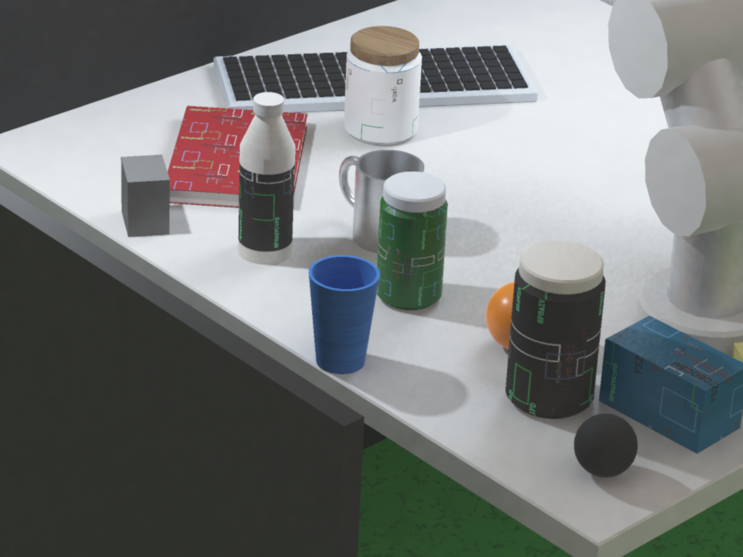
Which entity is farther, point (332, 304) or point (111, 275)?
point (332, 304)

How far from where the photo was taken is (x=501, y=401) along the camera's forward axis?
2.321m

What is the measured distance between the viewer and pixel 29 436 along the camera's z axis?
2163mm

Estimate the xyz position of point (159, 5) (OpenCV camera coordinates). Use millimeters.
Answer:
(-241, -310, 2834)

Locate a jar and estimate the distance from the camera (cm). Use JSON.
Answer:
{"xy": [412, 240], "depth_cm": 241.1}

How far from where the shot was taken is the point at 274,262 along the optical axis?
2.524 meters

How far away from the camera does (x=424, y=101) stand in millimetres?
2846

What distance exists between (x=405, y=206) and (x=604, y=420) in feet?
1.074

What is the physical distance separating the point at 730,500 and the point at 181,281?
114.1 cm

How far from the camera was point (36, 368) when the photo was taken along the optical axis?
2117mm

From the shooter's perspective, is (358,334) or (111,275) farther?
(358,334)

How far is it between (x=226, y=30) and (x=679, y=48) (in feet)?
2.511

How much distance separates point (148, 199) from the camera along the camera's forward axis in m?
2.542

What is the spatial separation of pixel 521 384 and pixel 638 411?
0.111 m

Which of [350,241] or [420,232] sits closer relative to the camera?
[420,232]

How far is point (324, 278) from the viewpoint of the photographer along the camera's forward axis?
2.350 m

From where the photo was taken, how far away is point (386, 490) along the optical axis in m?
3.347

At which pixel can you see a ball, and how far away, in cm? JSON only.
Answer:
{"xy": [605, 445], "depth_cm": 218.6}

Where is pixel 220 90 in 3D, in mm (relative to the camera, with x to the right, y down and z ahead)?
(-173, -216, 2865)
